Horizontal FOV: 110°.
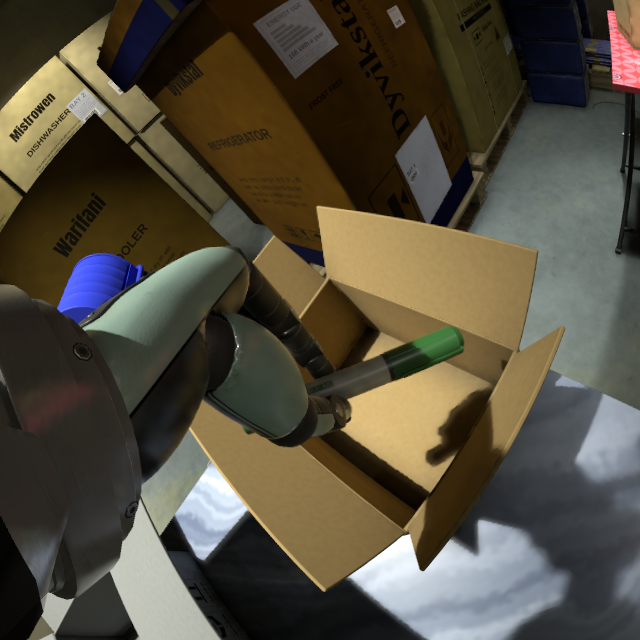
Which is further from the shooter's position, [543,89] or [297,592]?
[543,89]

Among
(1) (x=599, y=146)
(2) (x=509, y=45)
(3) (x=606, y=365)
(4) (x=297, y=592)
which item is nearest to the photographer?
(4) (x=297, y=592)

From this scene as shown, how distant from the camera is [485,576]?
0.677 feet

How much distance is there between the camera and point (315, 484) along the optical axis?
0.693 ft

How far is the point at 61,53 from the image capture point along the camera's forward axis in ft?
4.43

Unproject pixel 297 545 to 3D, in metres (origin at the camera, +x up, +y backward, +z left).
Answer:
(-0.124, -0.154, 0.012)

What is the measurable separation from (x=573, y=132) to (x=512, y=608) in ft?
6.85

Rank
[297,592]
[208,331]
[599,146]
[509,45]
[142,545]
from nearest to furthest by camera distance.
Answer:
1. [208,331]
2. [142,545]
3. [297,592]
4. [599,146]
5. [509,45]

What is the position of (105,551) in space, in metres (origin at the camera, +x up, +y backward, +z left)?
(-0.038, -0.037, 0.035)

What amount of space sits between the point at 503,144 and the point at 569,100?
66.2 centimetres

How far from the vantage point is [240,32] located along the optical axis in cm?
47.1

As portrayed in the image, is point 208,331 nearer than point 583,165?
Yes

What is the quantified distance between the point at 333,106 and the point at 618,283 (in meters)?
1.13

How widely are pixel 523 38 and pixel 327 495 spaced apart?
231.8 centimetres

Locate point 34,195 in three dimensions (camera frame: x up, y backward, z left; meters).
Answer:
(0.525, -0.969, 1.203)

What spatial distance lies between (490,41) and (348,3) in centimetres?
106.4

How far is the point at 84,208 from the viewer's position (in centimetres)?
115.0

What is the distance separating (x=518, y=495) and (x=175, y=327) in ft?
1.01

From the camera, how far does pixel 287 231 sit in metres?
1.32

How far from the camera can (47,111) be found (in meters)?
1.50

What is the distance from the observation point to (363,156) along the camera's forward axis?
800mm

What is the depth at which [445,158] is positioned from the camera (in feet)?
3.46

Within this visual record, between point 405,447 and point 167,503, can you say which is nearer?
point 405,447
